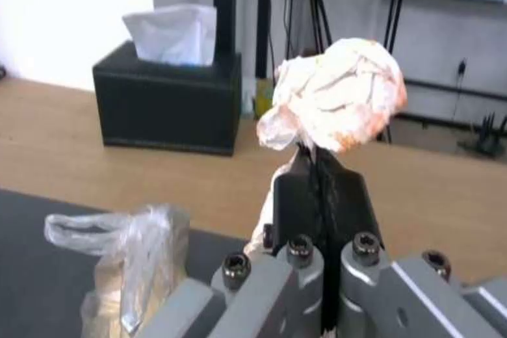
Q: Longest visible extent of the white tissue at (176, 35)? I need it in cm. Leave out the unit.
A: 12.4
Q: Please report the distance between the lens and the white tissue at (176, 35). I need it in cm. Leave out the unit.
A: 47.9
